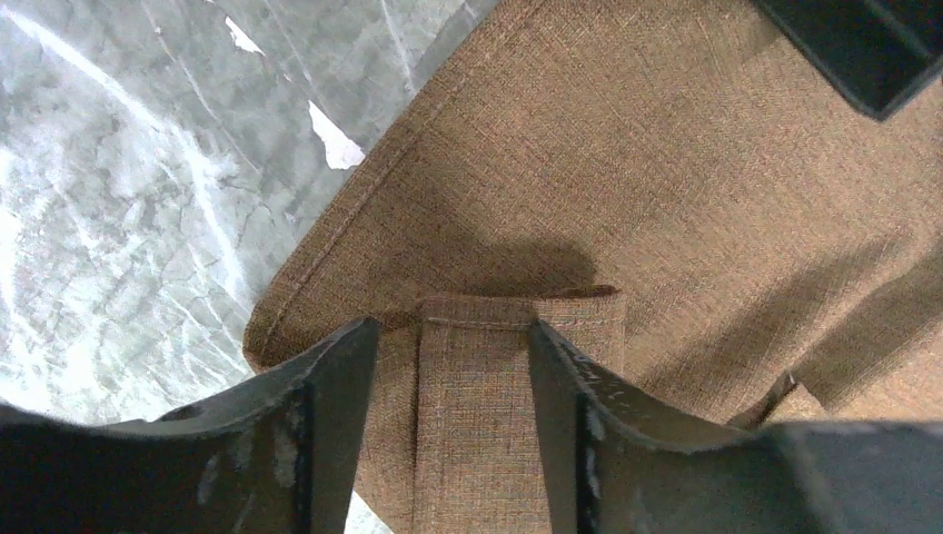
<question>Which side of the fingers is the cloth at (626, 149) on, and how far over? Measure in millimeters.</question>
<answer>62 mm right</answer>
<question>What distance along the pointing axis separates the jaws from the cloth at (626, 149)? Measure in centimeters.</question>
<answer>about 6.2 cm</answer>
